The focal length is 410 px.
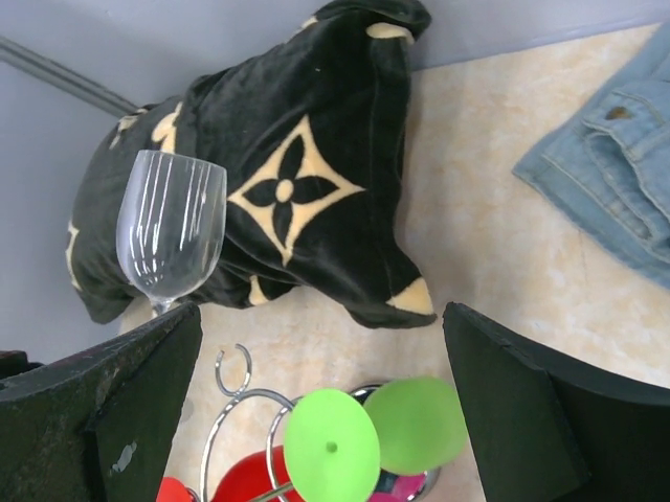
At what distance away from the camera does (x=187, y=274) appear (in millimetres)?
268

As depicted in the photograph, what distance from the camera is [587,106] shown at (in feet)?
1.447

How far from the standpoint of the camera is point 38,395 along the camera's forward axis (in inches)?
2.65

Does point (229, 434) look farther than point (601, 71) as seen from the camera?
Yes

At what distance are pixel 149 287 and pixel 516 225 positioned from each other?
403mm

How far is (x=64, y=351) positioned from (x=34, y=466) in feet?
3.032

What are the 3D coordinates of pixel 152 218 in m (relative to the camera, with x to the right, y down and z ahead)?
(-0.113, -0.023, 0.254)

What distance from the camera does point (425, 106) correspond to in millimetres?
579

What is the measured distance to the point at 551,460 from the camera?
0.080m

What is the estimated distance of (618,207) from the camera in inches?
16.15

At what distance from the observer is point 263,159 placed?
0.439m

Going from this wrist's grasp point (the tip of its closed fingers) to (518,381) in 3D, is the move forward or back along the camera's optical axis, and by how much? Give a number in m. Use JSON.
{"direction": "back", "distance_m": 0.056}

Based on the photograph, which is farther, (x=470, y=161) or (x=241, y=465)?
(x=470, y=161)

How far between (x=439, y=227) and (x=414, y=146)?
12.6 cm

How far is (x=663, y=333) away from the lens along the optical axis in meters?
0.390

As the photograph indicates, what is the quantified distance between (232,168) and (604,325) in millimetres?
428

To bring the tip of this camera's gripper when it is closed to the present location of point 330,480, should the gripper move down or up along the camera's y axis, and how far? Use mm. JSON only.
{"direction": "down", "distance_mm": 124}

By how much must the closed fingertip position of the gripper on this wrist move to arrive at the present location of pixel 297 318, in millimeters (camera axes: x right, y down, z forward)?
(-52, 77, 474)

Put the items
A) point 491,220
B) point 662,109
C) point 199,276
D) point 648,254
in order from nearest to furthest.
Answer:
point 199,276, point 662,109, point 648,254, point 491,220

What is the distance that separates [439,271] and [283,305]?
0.828 ft

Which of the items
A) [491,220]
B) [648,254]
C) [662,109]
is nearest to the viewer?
[662,109]

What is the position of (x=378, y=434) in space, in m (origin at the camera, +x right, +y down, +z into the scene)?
(0.035, 0.145, 0.328)

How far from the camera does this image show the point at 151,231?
255 millimetres

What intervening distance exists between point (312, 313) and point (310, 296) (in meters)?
0.026

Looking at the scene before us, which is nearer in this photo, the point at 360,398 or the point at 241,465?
the point at 241,465

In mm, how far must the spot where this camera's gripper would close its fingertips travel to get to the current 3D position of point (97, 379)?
80

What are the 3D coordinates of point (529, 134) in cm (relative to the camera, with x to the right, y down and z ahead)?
(23.6, -14.6, 49.5)
